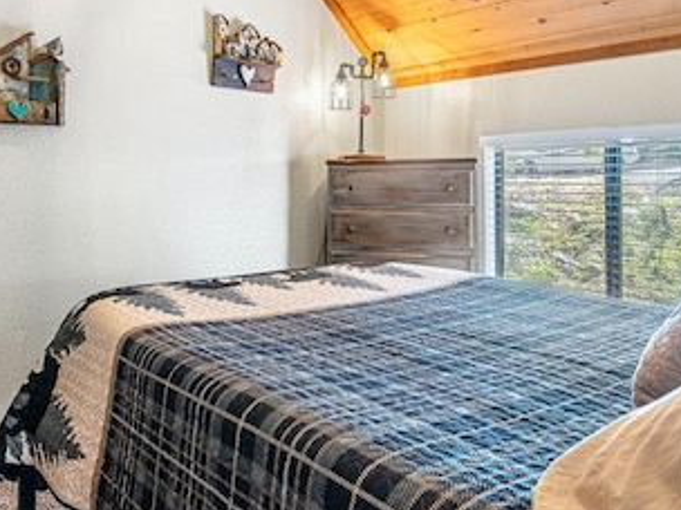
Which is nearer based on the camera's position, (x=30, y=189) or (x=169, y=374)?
(x=169, y=374)

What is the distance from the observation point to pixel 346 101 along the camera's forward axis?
3.67 m

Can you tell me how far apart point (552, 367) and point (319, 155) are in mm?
2377

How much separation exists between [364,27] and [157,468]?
295 centimetres

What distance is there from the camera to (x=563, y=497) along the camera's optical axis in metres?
0.73

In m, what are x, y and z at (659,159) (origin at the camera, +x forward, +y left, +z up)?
(2.97, -1.34, 0.43)

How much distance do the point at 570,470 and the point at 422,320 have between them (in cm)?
104

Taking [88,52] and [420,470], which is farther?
[88,52]

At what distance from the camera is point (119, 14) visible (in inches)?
99.8

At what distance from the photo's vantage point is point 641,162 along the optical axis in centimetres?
301

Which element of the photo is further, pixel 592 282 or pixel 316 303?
pixel 592 282

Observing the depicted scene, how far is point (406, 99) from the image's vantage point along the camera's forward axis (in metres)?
3.75

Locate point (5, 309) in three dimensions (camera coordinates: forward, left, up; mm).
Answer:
(2315, 1288, -211)

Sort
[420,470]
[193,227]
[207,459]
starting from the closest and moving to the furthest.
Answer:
[420,470] < [207,459] < [193,227]

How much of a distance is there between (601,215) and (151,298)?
7.27 ft

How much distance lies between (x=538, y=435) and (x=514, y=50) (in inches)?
102

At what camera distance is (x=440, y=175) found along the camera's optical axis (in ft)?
10.3

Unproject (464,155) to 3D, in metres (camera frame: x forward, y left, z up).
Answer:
(3.52, -0.64, 0.55)

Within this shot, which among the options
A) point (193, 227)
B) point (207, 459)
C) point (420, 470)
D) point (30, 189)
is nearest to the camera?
point (420, 470)

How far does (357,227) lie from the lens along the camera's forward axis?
130 inches

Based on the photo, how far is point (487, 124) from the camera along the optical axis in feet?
11.2

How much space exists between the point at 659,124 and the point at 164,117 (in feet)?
6.98

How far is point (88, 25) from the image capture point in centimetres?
243
